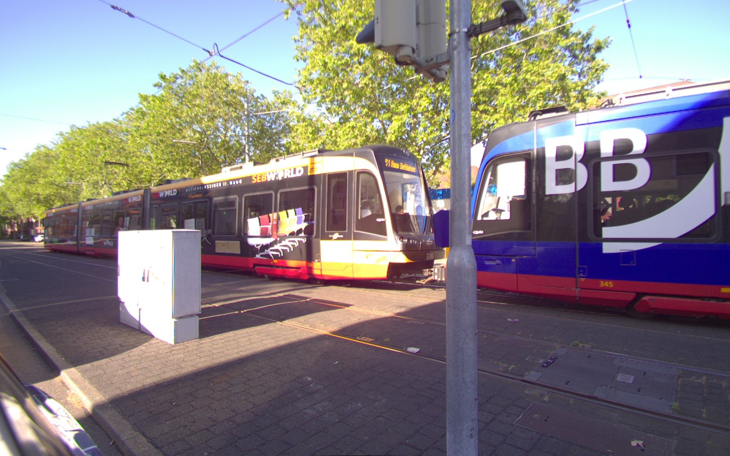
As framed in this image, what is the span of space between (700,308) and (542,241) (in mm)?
2155

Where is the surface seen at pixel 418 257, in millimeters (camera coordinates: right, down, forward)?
(1212, 613, 7774)

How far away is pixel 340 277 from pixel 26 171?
74619mm

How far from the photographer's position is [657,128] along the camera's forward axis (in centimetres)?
549

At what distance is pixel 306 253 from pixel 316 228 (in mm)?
739

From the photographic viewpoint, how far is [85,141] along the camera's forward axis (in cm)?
4236

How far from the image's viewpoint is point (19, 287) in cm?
1045

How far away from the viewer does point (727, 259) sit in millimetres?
5024

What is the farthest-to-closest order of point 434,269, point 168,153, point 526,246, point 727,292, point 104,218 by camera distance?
point 168,153
point 104,218
point 434,269
point 526,246
point 727,292

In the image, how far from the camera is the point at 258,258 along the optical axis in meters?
10.7

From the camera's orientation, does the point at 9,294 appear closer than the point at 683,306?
No

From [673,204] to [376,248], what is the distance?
5.11 m

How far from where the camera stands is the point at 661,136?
5.45 m

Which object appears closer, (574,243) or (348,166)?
(574,243)

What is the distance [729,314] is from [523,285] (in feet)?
8.51

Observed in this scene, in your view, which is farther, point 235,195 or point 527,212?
point 235,195

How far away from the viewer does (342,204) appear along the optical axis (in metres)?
8.77

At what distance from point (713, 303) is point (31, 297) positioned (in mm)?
12626

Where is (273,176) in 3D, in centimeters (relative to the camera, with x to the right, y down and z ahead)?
(-235, -135, 1039)

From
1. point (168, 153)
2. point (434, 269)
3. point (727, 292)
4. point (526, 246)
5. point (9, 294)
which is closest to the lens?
point (727, 292)

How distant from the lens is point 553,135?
20.7 feet

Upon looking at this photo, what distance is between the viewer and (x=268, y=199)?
46.1ft

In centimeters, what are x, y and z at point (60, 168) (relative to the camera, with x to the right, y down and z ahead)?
(-3869, -727, 4914)
